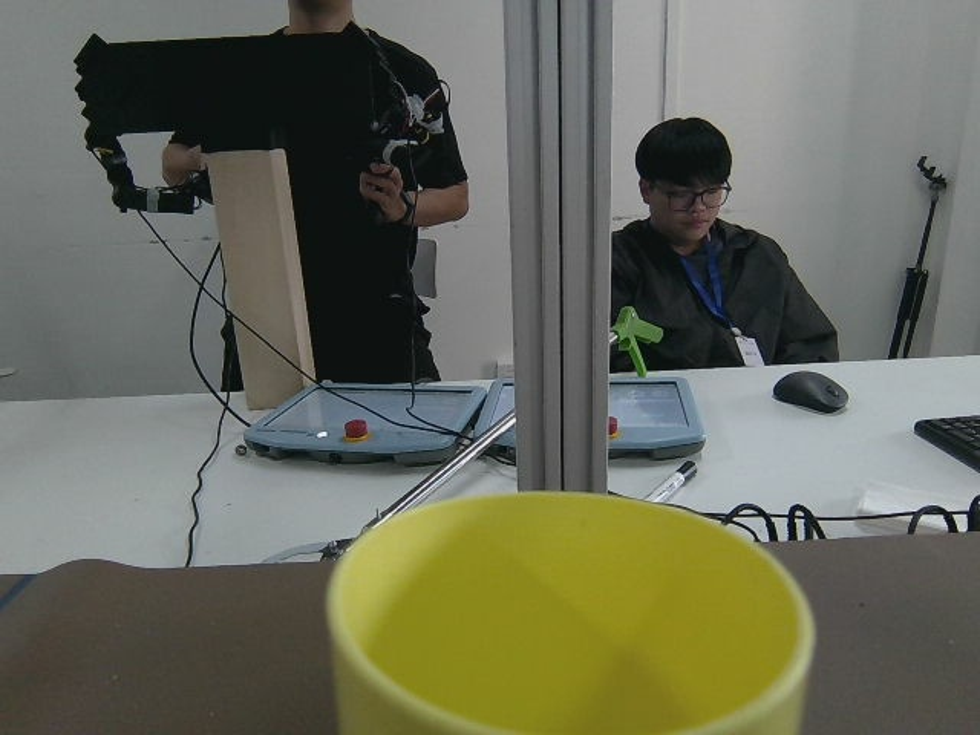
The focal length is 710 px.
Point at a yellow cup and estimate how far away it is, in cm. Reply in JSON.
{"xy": [573, 613], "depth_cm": 13.5}
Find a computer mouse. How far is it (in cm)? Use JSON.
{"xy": [807, 389], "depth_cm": 105.3}
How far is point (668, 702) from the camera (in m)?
0.122
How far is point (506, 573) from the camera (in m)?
0.136
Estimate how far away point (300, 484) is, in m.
0.890
